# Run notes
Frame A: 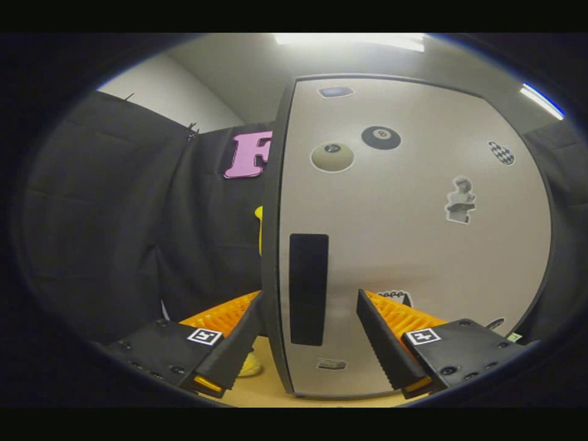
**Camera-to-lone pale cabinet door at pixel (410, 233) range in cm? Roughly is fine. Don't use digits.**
fifteen centimetres

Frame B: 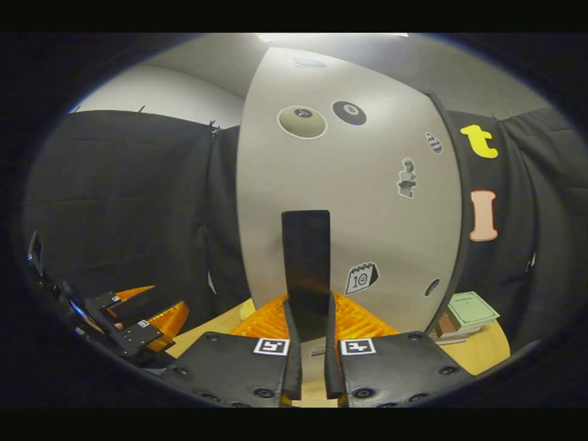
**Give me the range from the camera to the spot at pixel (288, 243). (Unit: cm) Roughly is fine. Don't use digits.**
twelve centimetres

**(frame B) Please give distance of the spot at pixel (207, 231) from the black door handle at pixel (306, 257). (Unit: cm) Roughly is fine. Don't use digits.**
eighty-four centimetres

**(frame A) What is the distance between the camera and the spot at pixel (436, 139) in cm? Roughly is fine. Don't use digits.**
sixteen centimetres

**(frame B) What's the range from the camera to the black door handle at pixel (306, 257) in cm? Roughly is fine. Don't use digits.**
twelve centimetres

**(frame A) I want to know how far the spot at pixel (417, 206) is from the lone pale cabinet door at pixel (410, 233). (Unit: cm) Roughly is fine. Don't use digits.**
three centimetres

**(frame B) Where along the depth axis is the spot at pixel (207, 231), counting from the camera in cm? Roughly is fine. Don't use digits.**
eighty-six centimetres

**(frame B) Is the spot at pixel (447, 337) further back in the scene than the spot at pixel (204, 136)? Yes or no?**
no

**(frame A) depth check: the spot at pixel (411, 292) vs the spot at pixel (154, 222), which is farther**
the spot at pixel (154, 222)

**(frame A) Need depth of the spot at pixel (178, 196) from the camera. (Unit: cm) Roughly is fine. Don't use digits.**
sixty-nine centimetres

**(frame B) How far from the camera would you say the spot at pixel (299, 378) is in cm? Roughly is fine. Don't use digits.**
five centimetres

